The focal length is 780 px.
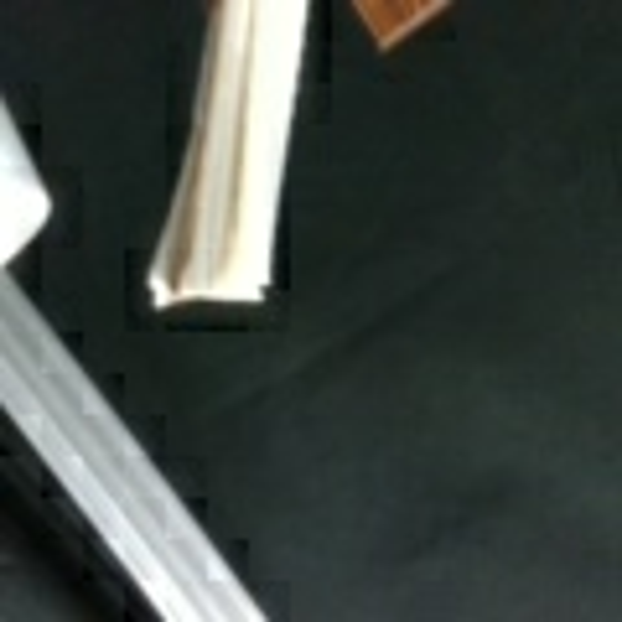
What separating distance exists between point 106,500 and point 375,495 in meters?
0.262

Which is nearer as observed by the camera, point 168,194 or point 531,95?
point 531,95

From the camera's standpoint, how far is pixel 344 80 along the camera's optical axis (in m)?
0.605

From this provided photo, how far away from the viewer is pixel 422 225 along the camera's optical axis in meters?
0.614

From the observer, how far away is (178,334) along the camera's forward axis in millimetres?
709

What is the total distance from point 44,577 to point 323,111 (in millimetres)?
454

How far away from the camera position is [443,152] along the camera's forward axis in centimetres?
59.8

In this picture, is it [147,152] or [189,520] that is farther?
[147,152]

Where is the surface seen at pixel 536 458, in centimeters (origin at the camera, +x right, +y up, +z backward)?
(16.4, -10.1, -64.7)

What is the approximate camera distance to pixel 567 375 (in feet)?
2.024

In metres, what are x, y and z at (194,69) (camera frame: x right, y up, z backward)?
(-0.115, 0.215, -0.639)

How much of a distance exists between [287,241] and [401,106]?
141mm

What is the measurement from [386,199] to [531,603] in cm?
37.0

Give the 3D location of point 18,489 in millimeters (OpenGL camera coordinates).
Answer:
(-265, -129, -662)

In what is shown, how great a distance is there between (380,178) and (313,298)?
0.114m

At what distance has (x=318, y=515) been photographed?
0.728 metres

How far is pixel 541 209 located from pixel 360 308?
16.2 centimetres

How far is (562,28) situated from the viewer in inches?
22.01

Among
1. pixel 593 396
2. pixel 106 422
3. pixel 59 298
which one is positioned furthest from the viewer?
pixel 59 298

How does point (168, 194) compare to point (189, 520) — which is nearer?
point (189, 520)

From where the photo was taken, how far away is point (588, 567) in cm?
66.0

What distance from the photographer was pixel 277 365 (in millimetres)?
687

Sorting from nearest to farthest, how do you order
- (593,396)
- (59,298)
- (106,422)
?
(106,422)
(593,396)
(59,298)
